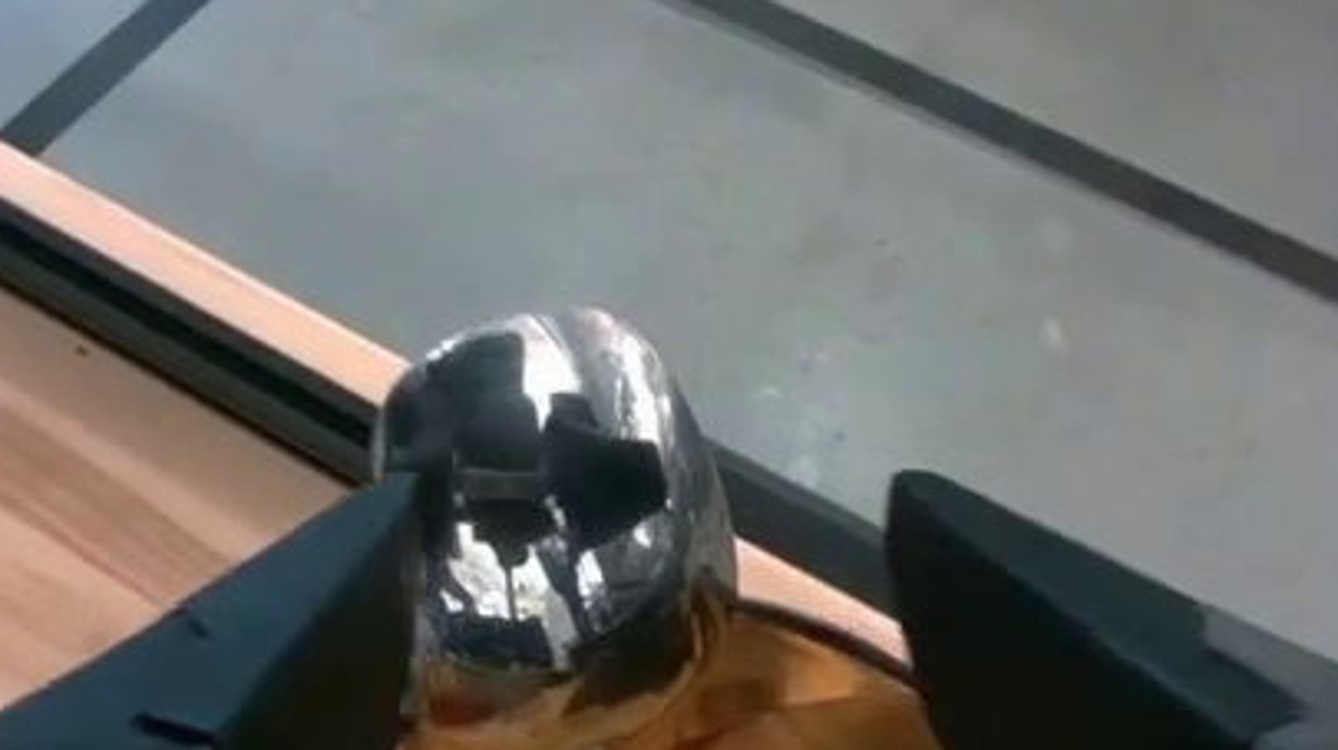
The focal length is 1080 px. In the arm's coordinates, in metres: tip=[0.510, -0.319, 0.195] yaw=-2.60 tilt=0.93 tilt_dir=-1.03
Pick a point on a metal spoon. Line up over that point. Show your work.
Metal spoon: pixel (546, 536)
Spot straight below the gripper: (680, 575)
Offset right in the image ≈ -0.015 m
Offset up in the image ≈ 0.003 m
Image right, in the arm's axes = (cos(yaw), sin(yaw)) = (cos(-2.60), sin(-2.60)) = (-0.857, -0.516)
Image up, in the arm's axes = (-sin(yaw), cos(yaw)) = (0.516, -0.857)
Move = offset right × image right + offset up × image up = -0.015 × (-0.857, -0.516) + 0.003 × (0.516, -0.857) = (0.014, 0.005) m
Target = tip + move = (0.510, -0.319) + (0.014, 0.005) = (0.524, -0.314) m
Length of the move = √(0.014² + 0.005²) = 0.015 m
Lined up already (within 0.02 m)? 0.015 < 0.02, so yes
